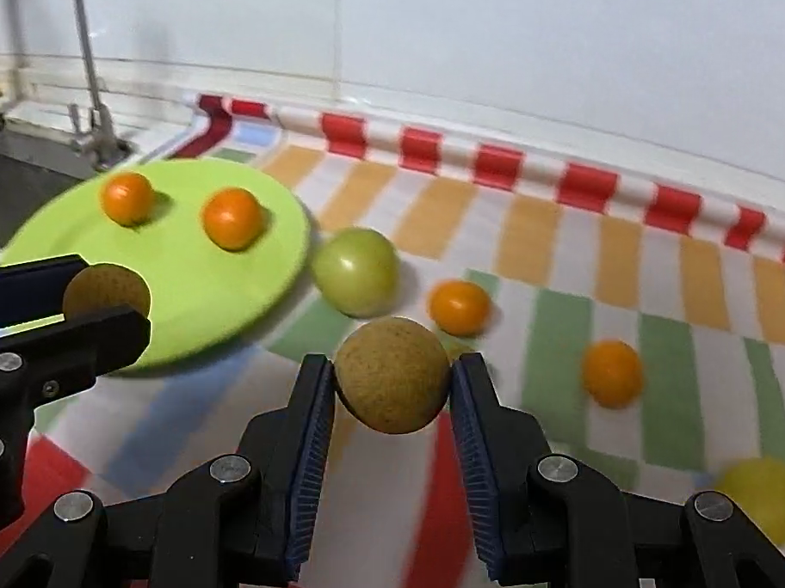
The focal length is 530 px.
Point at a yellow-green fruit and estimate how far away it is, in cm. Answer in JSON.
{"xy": [391, 365], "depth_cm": 11.3}
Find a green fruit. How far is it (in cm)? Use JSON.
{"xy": [357, 265], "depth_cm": 28.6}
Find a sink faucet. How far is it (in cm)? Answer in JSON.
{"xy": [99, 141], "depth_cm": 45.7}
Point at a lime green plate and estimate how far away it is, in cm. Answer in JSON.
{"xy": [209, 292], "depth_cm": 30.9}
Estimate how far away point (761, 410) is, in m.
0.24
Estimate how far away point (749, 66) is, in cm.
32.2
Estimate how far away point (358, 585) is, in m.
0.18
